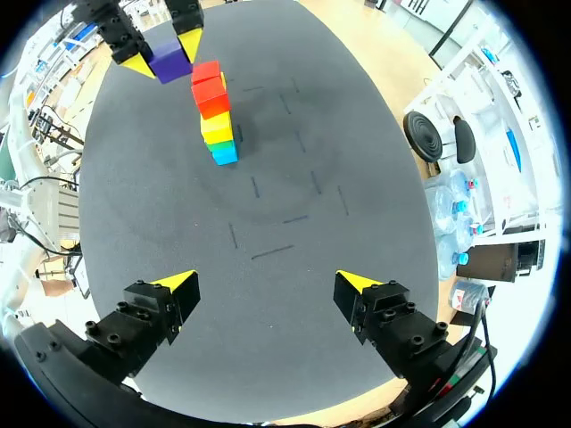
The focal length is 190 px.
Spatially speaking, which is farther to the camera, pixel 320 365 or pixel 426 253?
pixel 426 253

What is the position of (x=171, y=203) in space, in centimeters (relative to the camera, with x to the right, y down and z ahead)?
(-14.9, -0.6, 24.9)

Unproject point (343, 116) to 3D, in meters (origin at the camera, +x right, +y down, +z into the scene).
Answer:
(0.118, -0.155, 0.277)

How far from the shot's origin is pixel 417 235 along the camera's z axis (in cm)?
25.5

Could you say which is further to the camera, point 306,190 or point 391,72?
point 391,72

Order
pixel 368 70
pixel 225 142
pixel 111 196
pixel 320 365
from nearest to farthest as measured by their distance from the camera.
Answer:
pixel 225 142, pixel 320 365, pixel 111 196, pixel 368 70

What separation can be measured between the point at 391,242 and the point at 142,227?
1.283ft

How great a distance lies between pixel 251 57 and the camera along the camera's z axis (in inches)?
11.52

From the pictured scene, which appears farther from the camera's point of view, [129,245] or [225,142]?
[129,245]

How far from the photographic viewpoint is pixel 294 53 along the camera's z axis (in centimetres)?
29.7

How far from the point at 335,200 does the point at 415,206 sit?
0.161m

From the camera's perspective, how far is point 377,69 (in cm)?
119.0

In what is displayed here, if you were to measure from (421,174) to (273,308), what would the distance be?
4.560 ft

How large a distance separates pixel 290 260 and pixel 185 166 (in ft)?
0.672

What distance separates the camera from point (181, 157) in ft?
0.850

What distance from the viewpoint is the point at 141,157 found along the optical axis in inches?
10.14

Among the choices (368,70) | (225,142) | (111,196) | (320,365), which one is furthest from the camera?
(368,70)

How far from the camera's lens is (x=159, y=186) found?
0.252 m

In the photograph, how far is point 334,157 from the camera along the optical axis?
0.266 metres

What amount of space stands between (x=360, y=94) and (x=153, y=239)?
44.3 centimetres

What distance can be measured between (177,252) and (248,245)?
104mm

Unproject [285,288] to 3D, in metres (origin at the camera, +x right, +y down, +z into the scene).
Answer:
(0.017, 0.110, 0.239)

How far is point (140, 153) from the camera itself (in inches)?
10.17
